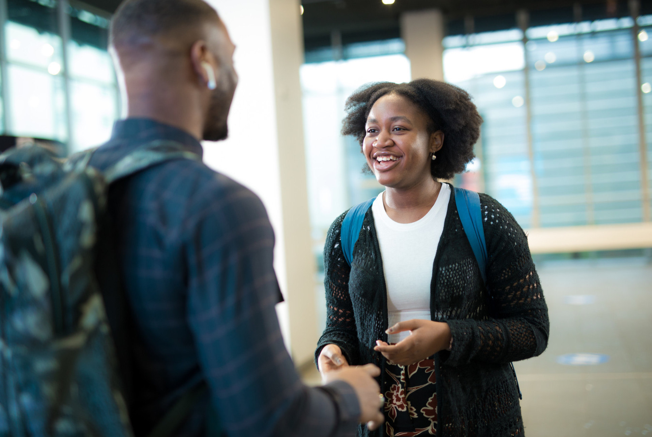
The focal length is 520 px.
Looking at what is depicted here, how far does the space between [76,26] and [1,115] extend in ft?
8.49

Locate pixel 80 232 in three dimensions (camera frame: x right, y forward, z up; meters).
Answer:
(-0.39, 0.81, -0.02)

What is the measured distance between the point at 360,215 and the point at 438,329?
59 centimetres

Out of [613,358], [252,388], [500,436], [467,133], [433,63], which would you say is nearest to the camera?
[252,388]

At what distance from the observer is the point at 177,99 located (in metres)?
0.99

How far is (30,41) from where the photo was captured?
25.7ft

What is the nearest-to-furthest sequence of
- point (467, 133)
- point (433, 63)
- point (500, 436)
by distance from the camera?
point (500, 436) → point (467, 133) → point (433, 63)

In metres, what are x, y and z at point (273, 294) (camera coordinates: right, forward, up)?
(-0.09, 0.90, -0.13)

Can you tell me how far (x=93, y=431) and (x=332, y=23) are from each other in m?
11.6

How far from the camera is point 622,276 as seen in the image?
1021 centimetres

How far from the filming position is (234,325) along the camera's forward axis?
0.83 m

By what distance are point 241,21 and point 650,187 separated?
10697 millimetres

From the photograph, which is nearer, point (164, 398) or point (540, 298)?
point (164, 398)

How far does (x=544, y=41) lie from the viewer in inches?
473

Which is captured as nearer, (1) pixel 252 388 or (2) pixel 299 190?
(1) pixel 252 388

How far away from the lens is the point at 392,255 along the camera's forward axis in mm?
1837

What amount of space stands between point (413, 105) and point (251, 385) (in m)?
1.43

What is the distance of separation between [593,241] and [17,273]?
12.7 meters

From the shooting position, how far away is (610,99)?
11.8m

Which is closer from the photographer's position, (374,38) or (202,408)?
(202,408)

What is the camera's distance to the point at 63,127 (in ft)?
26.5

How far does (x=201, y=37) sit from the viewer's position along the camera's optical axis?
1.01 metres

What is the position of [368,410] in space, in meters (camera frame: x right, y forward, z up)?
(0.08, 1.00, -0.37)
